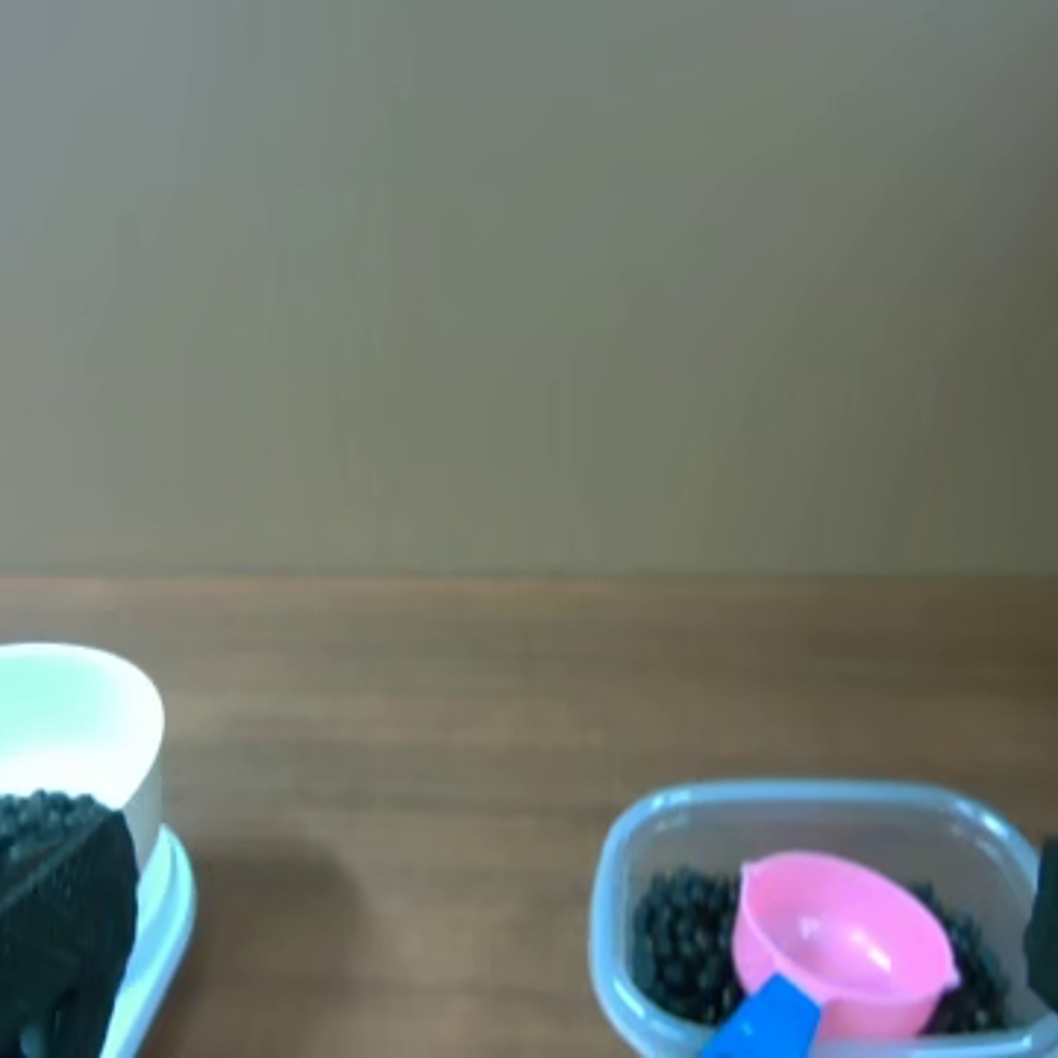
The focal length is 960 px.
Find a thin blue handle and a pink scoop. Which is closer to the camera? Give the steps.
Thin blue handle: at (768, 1012), depth ≈ 27.8 cm
Pink scoop: at (833, 930), depth ≈ 35.3 cm
Comparison: 27.8 < 35.3
Answer: thin blue handle
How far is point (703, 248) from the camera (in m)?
0.572
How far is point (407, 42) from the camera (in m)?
0.526
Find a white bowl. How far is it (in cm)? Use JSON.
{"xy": [30, 718], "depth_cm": 42.0}
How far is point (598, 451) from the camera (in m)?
0.633
